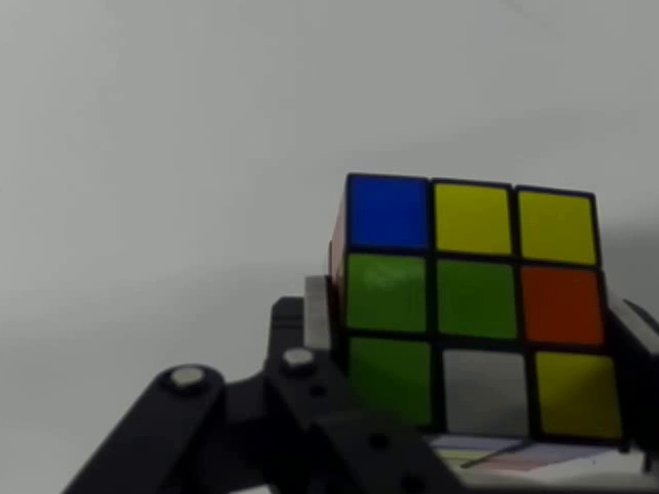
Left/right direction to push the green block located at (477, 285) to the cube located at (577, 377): right.
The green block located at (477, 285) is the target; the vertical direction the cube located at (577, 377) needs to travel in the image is up.
